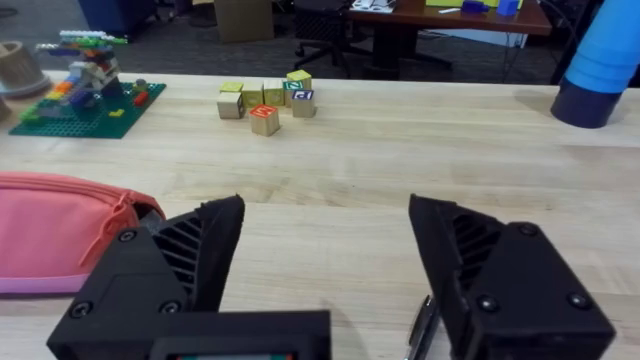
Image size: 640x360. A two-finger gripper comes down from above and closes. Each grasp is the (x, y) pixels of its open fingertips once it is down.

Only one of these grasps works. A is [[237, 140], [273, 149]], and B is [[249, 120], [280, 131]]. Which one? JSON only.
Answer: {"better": "B", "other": "misses"}

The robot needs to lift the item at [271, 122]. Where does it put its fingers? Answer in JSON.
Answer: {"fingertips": [[249, 121], [281, 130]]}

